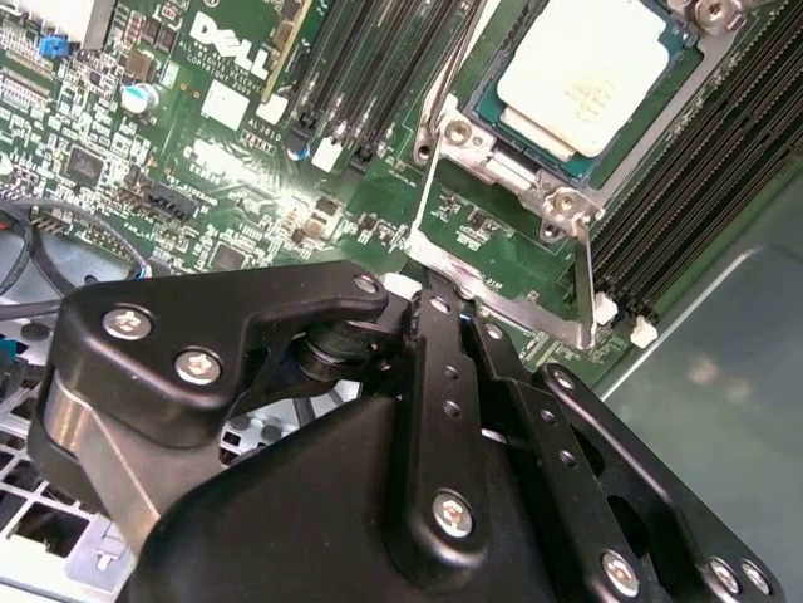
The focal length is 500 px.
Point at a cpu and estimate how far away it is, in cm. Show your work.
Pixel: (585, 68)
Edges: (527, 31), (637, 108)
Size in pixels = √((637 - 527)² + (108 - 31)²) = 134 px
Physical size ≈ 4.4 cm
Depth = focal length · physical size / size in pixels = 500 · 4.4 / 134 = 16.4 cm
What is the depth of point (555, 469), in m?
0.08
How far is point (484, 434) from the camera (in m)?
0.10
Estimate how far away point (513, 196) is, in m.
0.18
